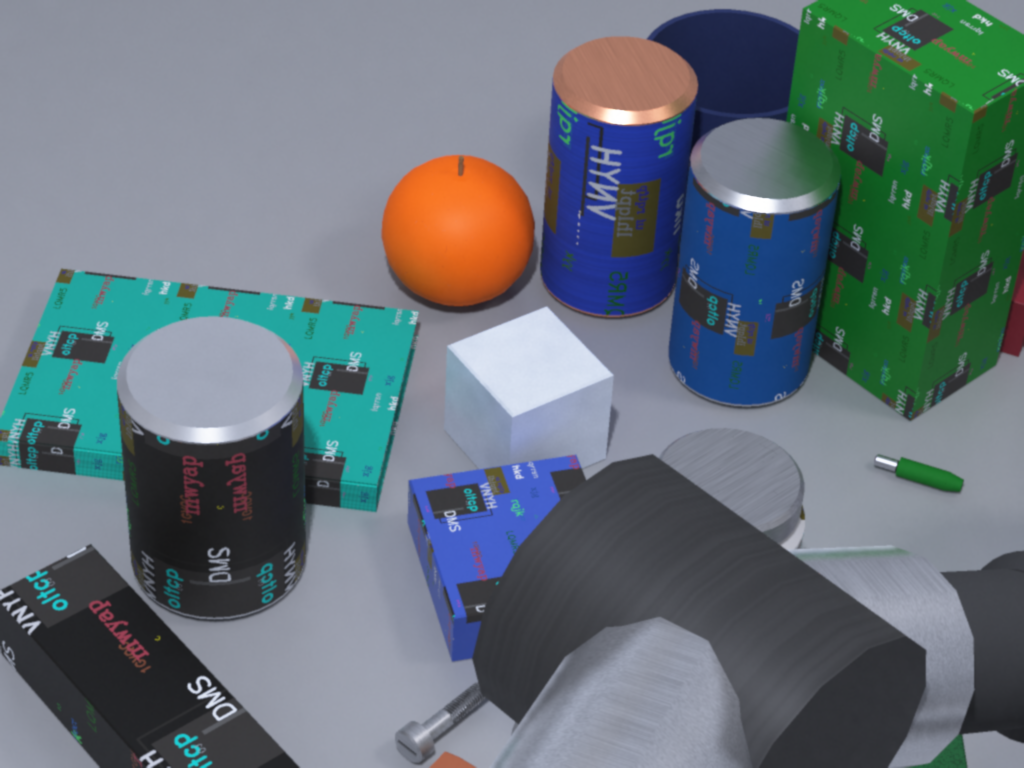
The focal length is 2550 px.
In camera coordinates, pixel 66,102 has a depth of 132 cm.
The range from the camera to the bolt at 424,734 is 101 cm.
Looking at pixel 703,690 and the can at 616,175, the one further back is the can at 616,175.
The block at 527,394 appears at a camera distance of 110 cm.
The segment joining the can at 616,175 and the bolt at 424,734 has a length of 29 cm.
